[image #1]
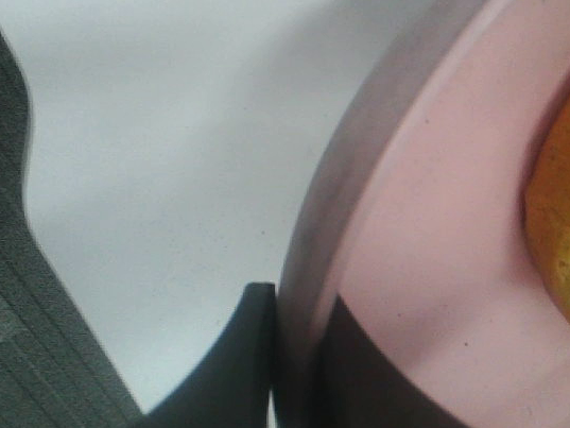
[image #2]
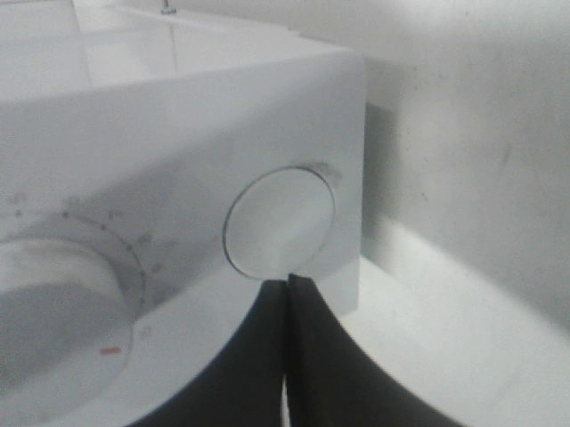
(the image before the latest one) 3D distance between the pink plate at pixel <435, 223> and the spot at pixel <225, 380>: 0.064 metres
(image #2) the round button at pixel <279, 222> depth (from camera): 0.130 metres
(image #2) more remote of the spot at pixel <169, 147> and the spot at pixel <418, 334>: the spot at pixel <418, 334>
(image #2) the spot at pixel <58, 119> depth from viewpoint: 0.092 metres
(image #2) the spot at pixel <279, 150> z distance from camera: 0.122 metres
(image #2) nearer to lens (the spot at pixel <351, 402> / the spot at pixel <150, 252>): the spot at pixel <351, 402>
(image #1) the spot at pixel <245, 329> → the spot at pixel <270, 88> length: 0.147 metres
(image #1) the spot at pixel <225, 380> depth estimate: 0.079 metres
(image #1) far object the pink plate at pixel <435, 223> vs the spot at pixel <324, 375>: the pink plate at pixel <435, 223>
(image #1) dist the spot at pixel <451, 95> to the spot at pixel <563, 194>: 0.042 metres
